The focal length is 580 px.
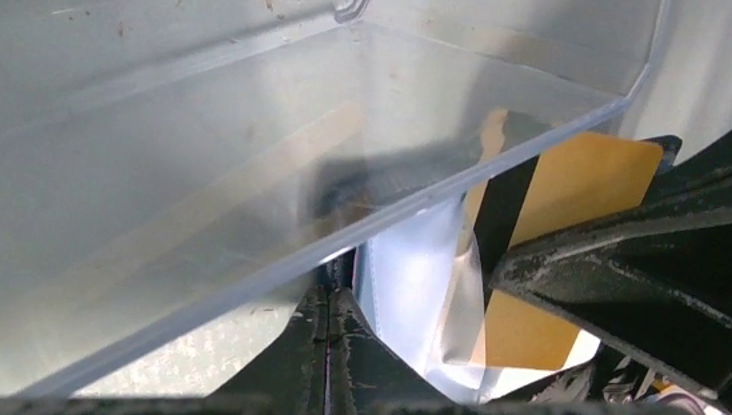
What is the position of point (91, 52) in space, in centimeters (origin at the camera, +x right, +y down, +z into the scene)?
(-4.5, -2.5, 9.2)

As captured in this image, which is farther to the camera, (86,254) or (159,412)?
(86,254)

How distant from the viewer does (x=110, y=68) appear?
0.312 feet

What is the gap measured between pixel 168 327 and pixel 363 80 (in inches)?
2.77

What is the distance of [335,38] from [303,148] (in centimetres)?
2.5

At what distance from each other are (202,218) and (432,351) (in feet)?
0.324

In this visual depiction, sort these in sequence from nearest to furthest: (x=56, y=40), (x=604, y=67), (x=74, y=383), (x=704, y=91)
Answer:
(x=56, y=40)
(x=74, y=383)
(x=604, y=67)
(x=704, y=91)

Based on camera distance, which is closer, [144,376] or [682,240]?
[144,376]

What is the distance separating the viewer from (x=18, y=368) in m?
0.104

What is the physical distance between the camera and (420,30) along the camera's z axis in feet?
0.461

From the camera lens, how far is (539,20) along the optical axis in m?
0.171

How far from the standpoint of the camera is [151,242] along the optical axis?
0.113 metres

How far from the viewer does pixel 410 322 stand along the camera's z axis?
17.3cm

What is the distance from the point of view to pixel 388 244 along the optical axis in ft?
0.506

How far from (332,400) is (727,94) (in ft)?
1.002

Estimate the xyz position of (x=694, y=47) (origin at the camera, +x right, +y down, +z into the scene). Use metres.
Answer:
(0.139, -0.068, 0.251)

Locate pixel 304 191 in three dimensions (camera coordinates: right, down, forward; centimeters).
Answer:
(-1.5, -0.4, 13.5)

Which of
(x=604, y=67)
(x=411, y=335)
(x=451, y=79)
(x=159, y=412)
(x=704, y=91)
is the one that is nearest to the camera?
(x=159, y=412)

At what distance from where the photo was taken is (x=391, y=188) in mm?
154

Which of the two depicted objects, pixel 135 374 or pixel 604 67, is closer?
pixel 135 374

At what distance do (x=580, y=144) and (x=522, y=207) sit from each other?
0.080ft

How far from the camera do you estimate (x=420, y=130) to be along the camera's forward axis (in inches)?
6.09
